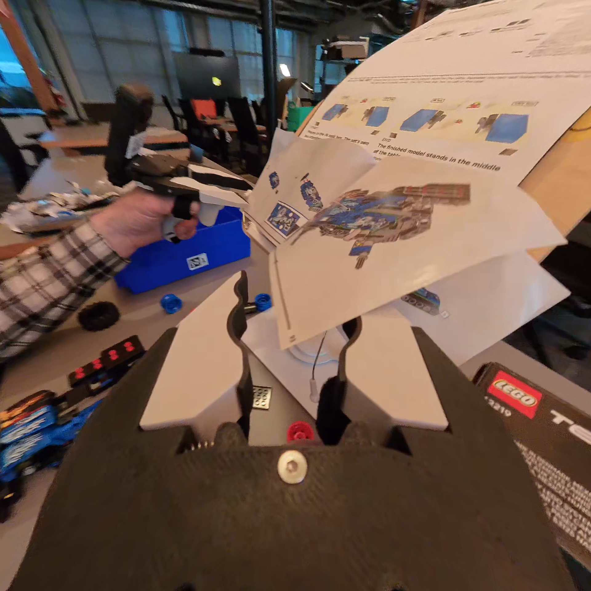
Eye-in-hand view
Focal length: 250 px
<question>checking depth order, the surface at x=444, y=81 or the loose page located at x=400, y=243 nearer the camera?</question>
<answer>the loose page located at x=400, y=243</answer>
<question>checking depth order, the surface at x=500, y=248 or the surface at x=478, y=0 nearer the camera?</question>
<answer>the surface at x=500, y=248</answer>
<question>checking depth order, the surface at x=34, y=46 or the surface at x=474, y=425 nearer the camera?</question>
<answer>the surface at x=474, y=425</answer>
<question>checking depth order, the surface at x=569, y=500 or the surface at x=539, y=119 nearer the camera?</question>
<answer>the surface at x=569, y=500</answer>
<question>What is the direct line distance between the loose page located at x=400, y=243 and the surface at x=34, y=46? Roughly is fine. Don't use digits.</question>
<answer>seven thousand five hundred fifty-six millimetres</answer>
